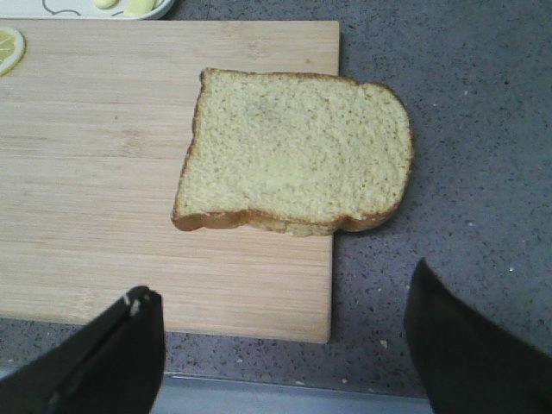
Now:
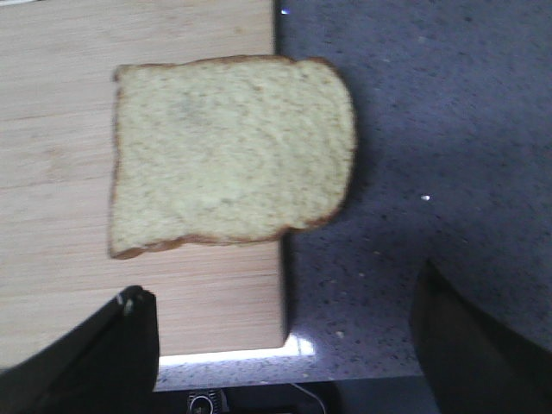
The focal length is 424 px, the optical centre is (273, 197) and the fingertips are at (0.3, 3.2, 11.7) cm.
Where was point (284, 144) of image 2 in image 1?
[347, 146]
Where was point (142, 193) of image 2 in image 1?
[212, 169]
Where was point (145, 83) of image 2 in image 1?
[226, 84]
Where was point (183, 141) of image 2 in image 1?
[255, 132]
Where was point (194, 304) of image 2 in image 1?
[242, 282]
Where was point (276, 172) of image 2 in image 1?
[338, 167]
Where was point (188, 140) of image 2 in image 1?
[260, 131]
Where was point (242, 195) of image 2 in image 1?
[305, 183]
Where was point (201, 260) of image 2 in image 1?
[255, 243]
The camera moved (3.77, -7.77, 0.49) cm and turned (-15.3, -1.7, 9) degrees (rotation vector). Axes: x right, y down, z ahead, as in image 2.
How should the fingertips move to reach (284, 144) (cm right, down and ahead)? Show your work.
Same point in image 1: (347, 146)
Lens distortion: small
Without the rotation = (347, 146) rotated by (15.3, 1.7, -9) degrees = (347, 11)
Disparity in y = 11 − 144 = -133 px
Pixels from centre = 11 − 197 = -186 px
Depth = (focal length × move down − pixels from centre × move ahead) ÷ disparity = (424 × (-7.77) − (-186) × 0.49) ÷ (-133) = (-3294.48 − (-91.14)) ÷ (-133) = -3203.34 ÷ (-133) = 24.1 cm
Right of the camera = (x − centre x) × depth ÷ focal length = (284 − 273) × 24.1 ÷ 424 = 0.6 cm
Down from the camera = (y − centre y) × depth ÷ focal length = (144 − 197) × 24.1 ÷ 424 = -3.0 cm
Offset = (right, down, depth) − fingertips = (0.6, -3.0, 24.1) − (0.3, 3.2, 11.7) = (0.3, -6.2, 12.4) cm
Would closing now pinch that exact spot? no
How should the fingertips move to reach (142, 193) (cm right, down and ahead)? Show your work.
Same point in image 1: (212, 169)
Lens distortion: small
Without the rotation = (212, 169) rotated by (15.3, 1.7, -9) degrees = (209, 61)
Disparity in y = 61 − 193 = -132 px
Pixels from centre = 61 − 197 = -136 px
Depth = (focal length × move down − pixels from centre × move ahead) ÷ disparity = (424 × (-7.77) − (-136) × 0.49) ÷ (-132) = (-3294.48 − (-66.64)) ÷ (-132) = -3227.84 ÷ (-132) = 24.5 cm
Right of the camera = (x − centre x) × depth ÷ focal length = (142 − 273) × 24.5 ÷ 424 = -7.6 cm
Down from the camera = (y − centre y) × depth ÷ focal length = (193 − 197) × 24.5 ÷ 424 = -0.2 cm
Offset = (right, down, depth) − fingertips = (-7.6, -0.2, 24.5) − (0.3, 3.2, 11.7) = (-7.9, -3.4, 12.8) cm
Would closing now pinch that exact spot? no
